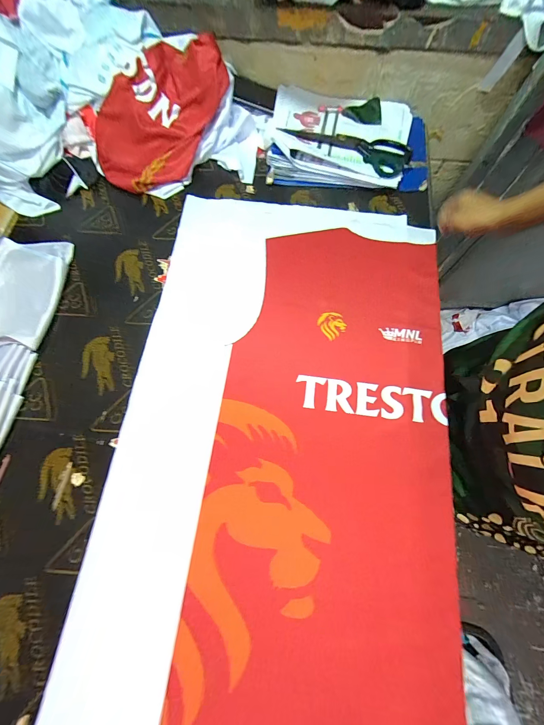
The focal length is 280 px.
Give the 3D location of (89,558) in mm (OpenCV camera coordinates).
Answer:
(-303, 326, 462)

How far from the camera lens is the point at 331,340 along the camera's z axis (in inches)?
19.91

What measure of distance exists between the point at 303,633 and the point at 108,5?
1072mm

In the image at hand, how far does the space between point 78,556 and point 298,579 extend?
31.8 cm

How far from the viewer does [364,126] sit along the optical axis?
24.11 inches

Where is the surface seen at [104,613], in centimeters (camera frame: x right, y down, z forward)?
(-25.7, 38.5, 42.8)

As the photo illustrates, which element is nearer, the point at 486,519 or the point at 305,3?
the point at 486,519

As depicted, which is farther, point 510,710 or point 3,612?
point 510,710

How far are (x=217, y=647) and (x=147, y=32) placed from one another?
1.042 metres

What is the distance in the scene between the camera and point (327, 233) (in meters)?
0.580

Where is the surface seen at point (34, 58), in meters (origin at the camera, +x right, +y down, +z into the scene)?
(-0.448, -0.573, 0.524)

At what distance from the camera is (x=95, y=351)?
504mm

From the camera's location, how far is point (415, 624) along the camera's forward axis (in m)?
0.359

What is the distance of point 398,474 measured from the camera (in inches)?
16.75

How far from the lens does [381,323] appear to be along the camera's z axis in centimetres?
51.8

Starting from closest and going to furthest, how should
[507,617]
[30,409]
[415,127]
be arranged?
[30,409] → [415,127] → [507,617]

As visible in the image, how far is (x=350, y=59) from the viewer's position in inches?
22.88

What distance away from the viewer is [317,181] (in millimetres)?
615

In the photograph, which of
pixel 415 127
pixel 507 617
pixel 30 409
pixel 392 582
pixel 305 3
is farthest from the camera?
pixel 507 617

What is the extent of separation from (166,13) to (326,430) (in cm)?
82.7

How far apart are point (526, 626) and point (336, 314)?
1.377 meters

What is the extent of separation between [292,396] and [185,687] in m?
0.404
